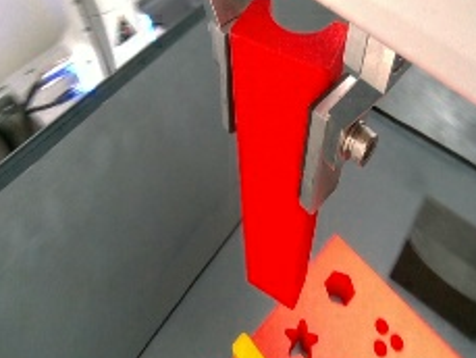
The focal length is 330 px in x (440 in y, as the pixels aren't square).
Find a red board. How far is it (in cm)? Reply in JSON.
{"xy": [277, 73], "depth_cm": 13.5}
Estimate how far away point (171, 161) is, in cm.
43.4
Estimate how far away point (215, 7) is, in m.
0.133
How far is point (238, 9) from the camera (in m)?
0.142
